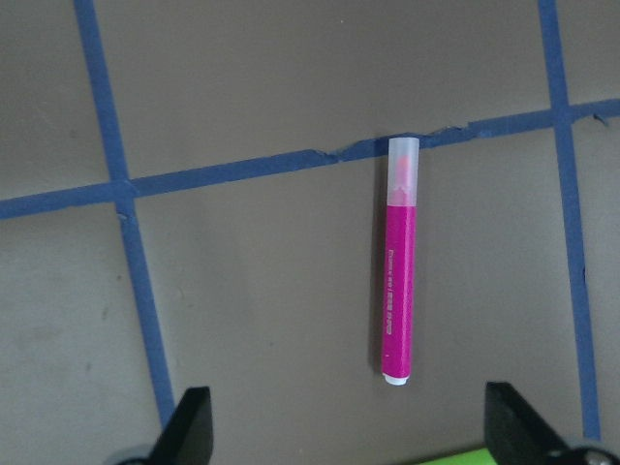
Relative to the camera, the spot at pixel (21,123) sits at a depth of 0.233 meters.
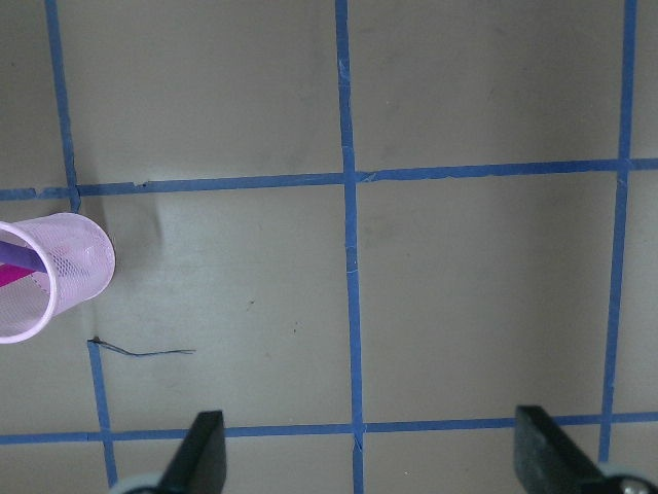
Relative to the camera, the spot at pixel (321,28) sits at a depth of 0.399 meters.
